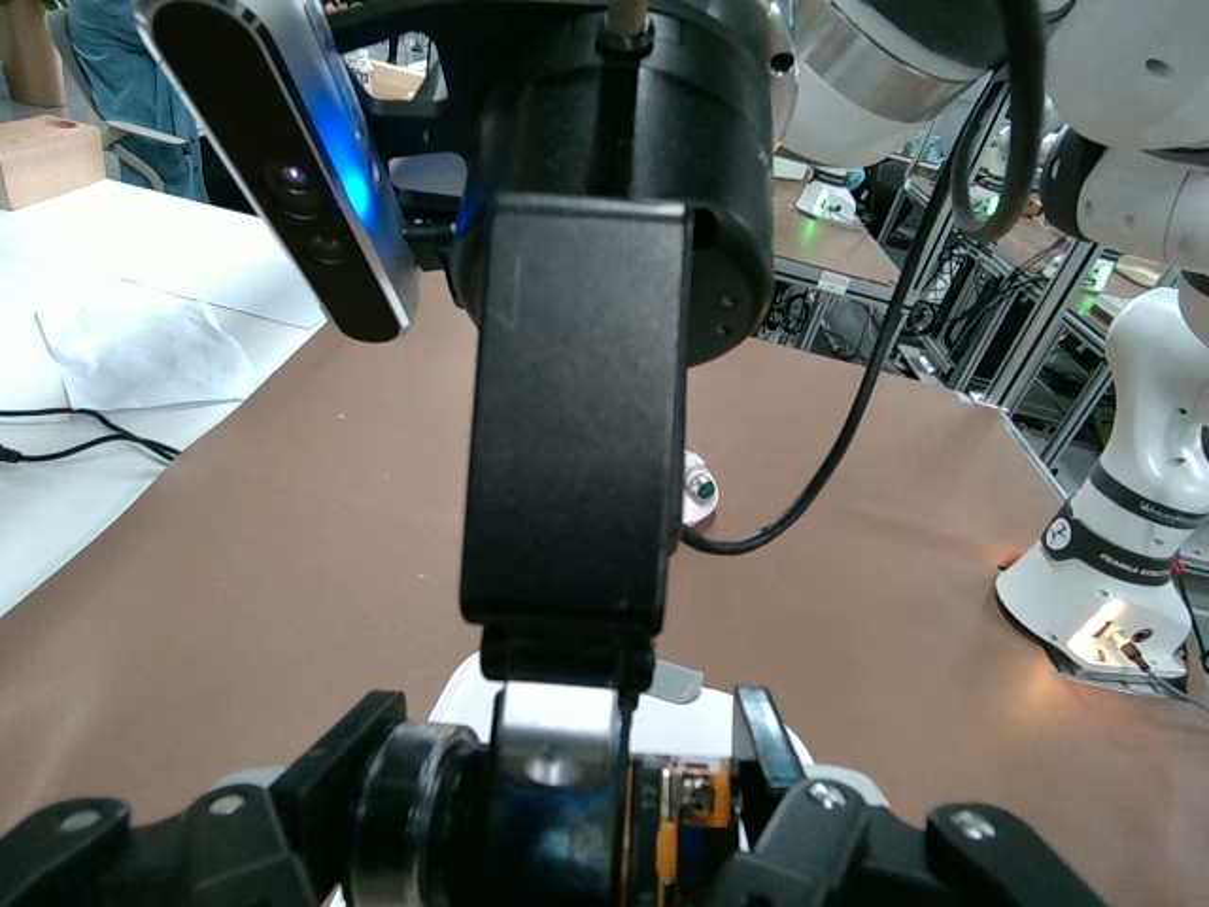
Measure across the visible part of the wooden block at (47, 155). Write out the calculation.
True size ≈ 13.2 cm
Endpoints: (41, 118), (54, 194)
Size in pixels = sqrt((54 - 41)^2 + (194 - 118)^2) = 77 px
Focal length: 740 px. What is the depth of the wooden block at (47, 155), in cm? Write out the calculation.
Depth = focal length * true size / size in pixels = 740 * 13.2 / 77 = 126.9 cm
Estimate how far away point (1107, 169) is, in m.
0.426
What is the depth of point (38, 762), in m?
0.487
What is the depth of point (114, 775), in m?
0.491
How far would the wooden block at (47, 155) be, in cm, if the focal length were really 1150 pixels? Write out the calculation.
Depth = focal length * true size / size in pixels = 1150 * 13.2 / 77 = 197.1 cm
